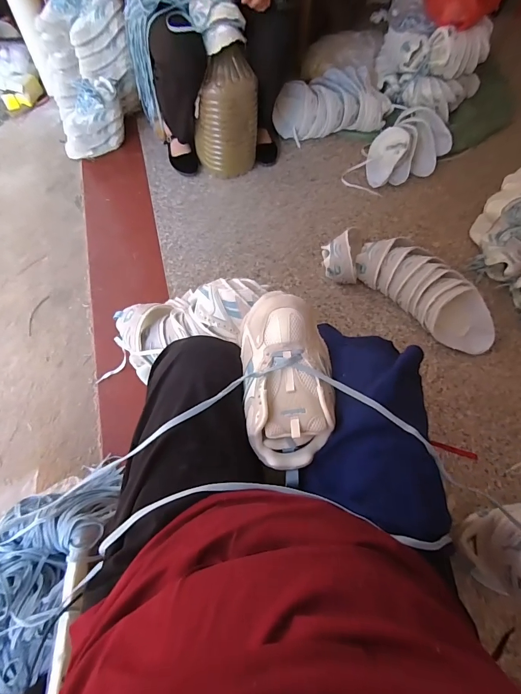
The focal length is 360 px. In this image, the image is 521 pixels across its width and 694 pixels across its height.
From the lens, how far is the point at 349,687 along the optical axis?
19.5 centimetres

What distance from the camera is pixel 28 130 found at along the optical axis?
131.3 cm

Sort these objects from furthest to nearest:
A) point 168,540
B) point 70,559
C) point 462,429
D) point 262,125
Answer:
point 262,125 → point 462,429 → point 70,559 → point 168,540

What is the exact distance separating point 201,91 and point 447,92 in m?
0.945

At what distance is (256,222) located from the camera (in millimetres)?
1153

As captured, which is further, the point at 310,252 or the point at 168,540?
the point at 310,252

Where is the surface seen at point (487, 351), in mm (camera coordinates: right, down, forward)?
(632, 12, 991)

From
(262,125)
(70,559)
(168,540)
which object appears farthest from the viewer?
(262,125)

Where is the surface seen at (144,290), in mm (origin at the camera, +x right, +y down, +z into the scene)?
(-331, -162, 1014)

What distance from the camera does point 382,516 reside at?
38.6cm

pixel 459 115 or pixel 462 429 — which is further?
pixel 459 115

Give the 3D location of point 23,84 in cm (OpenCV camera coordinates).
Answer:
(-91.2, -101.2, 137.2)

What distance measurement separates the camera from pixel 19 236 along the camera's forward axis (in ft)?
3.719

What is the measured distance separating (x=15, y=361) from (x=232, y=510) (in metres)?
0.876

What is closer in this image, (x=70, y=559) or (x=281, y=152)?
(x=70, y=559)

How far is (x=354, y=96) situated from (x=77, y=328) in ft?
3.995

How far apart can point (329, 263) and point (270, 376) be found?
2.064 ft

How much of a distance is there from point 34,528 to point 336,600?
603 mm

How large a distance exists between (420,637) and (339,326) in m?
0.845

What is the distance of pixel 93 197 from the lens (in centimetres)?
115.5

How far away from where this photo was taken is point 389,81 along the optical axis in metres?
1.341

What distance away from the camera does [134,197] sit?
3.819 ft

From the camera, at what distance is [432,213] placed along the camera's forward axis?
47.20 inches
